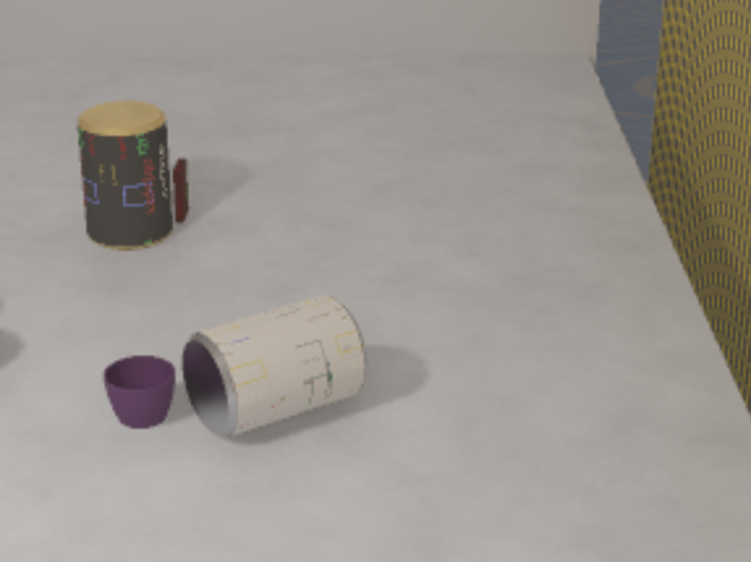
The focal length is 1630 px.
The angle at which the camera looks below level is 26°.
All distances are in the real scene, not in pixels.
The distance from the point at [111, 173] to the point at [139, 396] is 0.301 m.
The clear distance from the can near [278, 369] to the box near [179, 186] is 0.287 m.
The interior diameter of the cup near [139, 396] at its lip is 0.047 m.
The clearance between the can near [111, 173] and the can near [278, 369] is 0.252 m.
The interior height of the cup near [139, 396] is 0.029 m.
